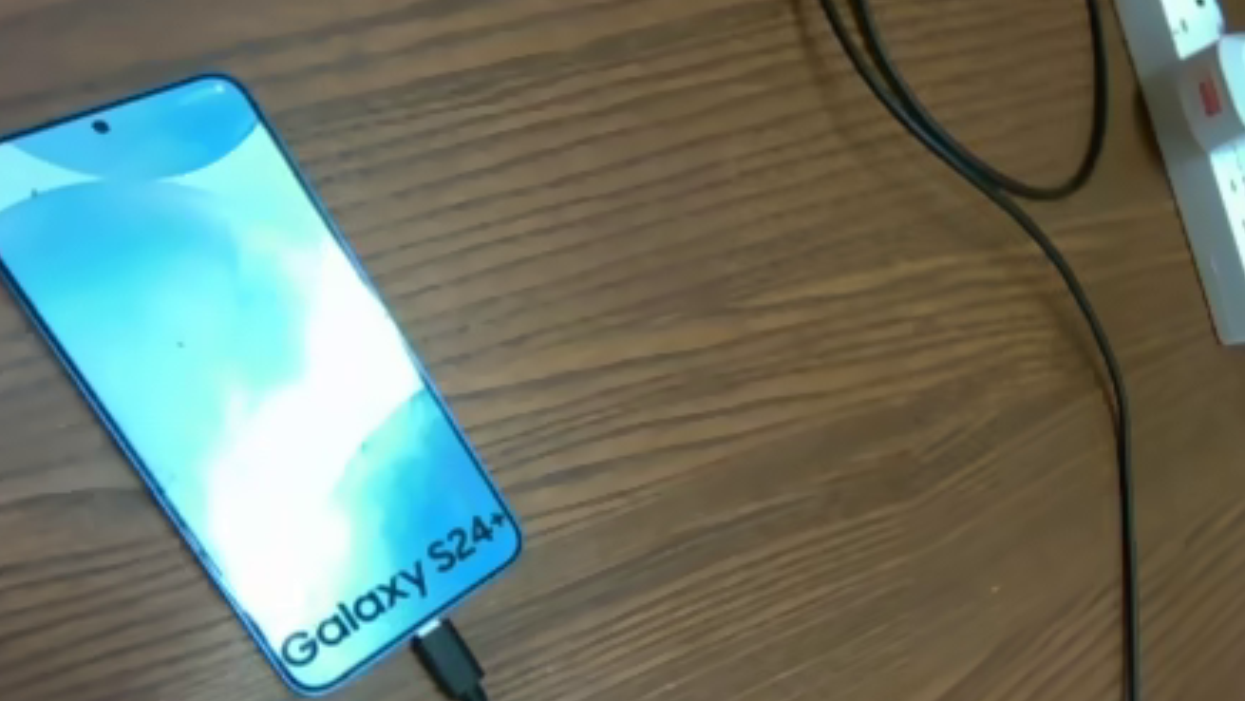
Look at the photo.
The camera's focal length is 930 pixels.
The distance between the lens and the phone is 24cm.
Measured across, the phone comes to 8cm.
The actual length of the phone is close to 16cm.
